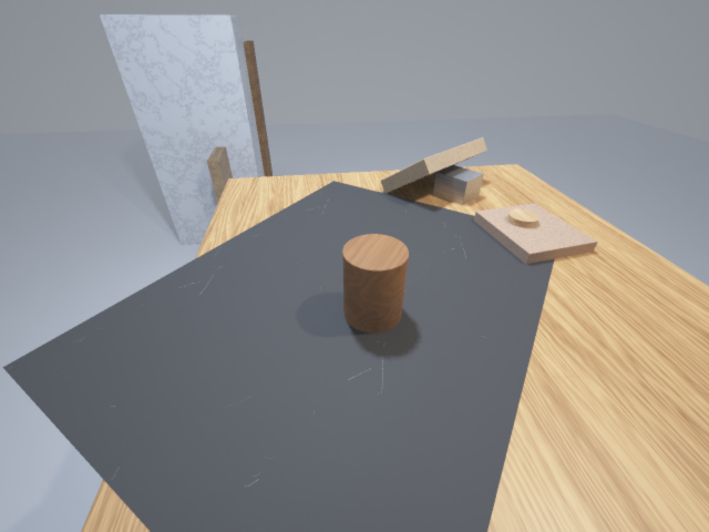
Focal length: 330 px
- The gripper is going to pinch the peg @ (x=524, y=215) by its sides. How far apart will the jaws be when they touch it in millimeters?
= 34
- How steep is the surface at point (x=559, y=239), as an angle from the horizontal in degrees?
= 0
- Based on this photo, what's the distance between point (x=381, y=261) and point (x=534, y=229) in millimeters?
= 244
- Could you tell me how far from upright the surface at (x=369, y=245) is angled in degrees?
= 90
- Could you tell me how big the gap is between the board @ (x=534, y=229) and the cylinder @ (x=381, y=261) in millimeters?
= 159
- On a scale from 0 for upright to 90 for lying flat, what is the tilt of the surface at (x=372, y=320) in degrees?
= 0
